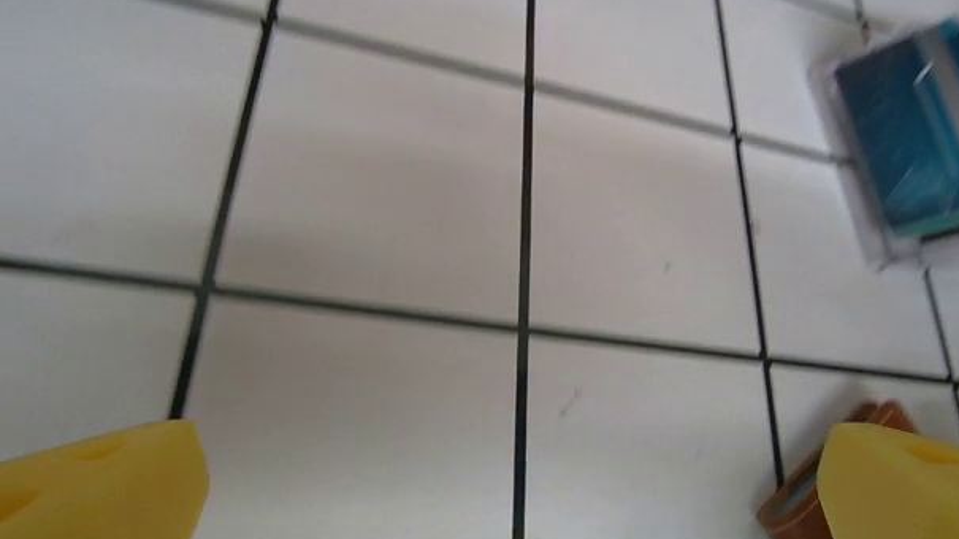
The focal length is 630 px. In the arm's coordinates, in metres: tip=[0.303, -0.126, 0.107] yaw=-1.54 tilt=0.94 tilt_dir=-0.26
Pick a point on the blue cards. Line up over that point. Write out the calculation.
Blue cards: pixel (916, 133)
Where the gripper would land: (385, 479)
Gap right in the image ≈ 0.217 m
Gap up in the image ≈ 0.142 m
Image right, in the arm's axes = (cos(yaw), sin(yaw)) = (cos(-1.54), sin(-1.54)) = (0.031, -1.000)
Image up, in the arm's axes = (-sin(yaw), cos(yaw)) = (1.000, 0.031)
Move = gap right × image right + gap up × image up = 0.217 × (0.031, -1.000) + 0.142 × (1.000, 0.031) = (0.149, -0.213) m
Goal = tip + move = (0.303, -0.126) + (0.149, -0.213) = (0.452, -0.339) m
Length of the move = √(0.149² + (-0.213)²) = 0.260 m
Lined up already (within 0.02 m)? 0.260 ≥ 0.02, so no
